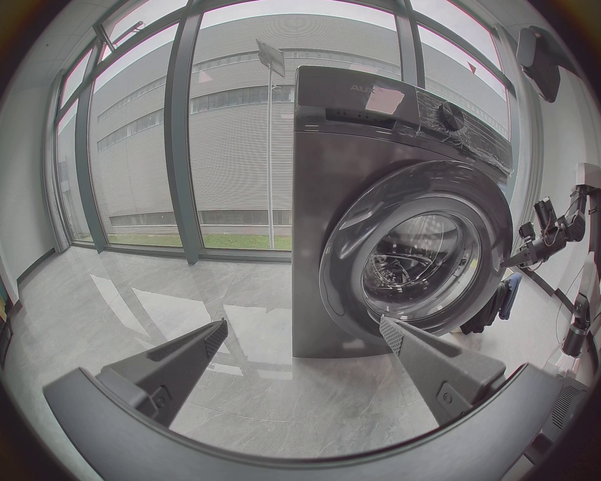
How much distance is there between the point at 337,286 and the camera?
33.1 cm

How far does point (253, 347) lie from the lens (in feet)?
1.901

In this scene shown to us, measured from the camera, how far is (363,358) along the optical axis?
538mm

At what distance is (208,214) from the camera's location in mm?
1075

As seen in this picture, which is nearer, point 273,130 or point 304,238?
point 304,238

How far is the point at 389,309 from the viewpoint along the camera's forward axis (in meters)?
0.396

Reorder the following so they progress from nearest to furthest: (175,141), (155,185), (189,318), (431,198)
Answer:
(431,198) < (189,318) < (175,141) < (155,185)

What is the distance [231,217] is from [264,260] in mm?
388

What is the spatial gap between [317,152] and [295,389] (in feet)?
2.250

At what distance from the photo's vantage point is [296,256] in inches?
13.26

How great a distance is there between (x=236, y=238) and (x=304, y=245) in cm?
96.4

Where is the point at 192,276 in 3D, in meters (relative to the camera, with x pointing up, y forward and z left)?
(-0.242, 0.967, 0.724)

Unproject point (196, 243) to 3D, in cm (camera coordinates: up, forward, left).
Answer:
(-2.4, 110.7, 77.9)

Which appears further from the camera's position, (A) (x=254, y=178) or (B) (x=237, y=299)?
(A) (x=254, y=178)

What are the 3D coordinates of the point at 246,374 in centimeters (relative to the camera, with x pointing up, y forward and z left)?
(-49.1, 47.4, 19.4)

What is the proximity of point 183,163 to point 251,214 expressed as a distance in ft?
1.902

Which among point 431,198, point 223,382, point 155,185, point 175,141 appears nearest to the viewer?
point 431,198

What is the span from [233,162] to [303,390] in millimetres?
1200

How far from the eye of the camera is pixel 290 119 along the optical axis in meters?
0.810

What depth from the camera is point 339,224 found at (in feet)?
0.879

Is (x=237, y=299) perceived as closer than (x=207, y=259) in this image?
Yes

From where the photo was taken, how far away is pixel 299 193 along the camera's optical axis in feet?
0.918

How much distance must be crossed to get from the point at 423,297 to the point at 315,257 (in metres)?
0.348
